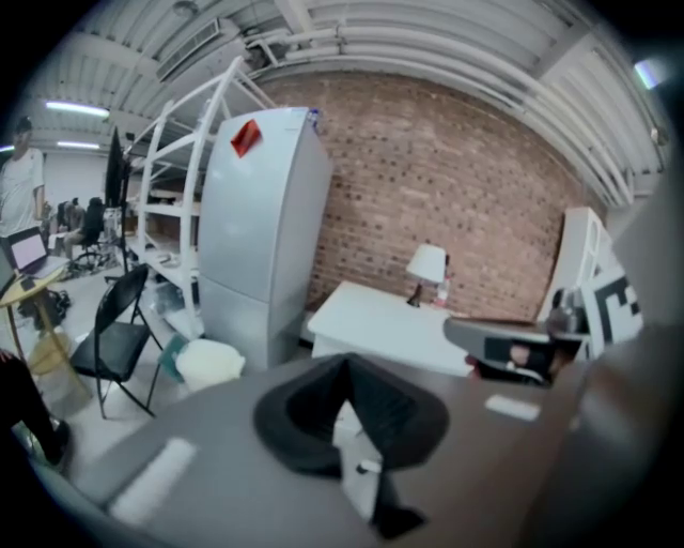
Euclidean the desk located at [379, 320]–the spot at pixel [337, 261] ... 62.5 cm.
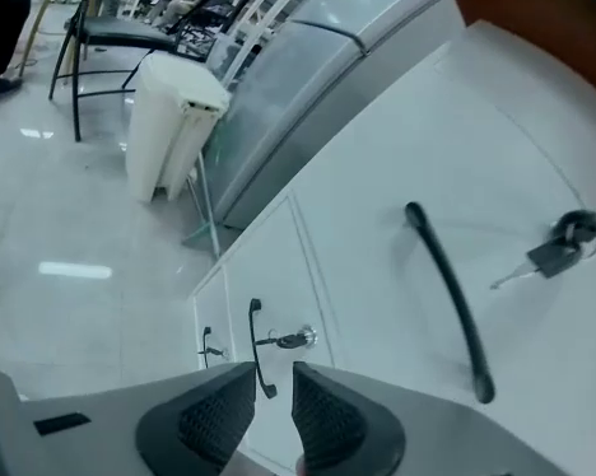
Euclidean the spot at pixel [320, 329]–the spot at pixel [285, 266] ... 7.2 cm.
